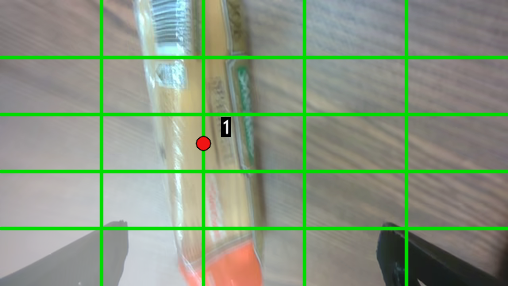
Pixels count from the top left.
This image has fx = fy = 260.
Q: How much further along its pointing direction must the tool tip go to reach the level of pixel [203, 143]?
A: 5.8 cm.
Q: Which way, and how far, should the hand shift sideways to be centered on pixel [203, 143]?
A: Left: 2.7 cm.
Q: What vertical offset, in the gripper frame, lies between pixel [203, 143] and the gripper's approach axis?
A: Up: 1.1 cm.
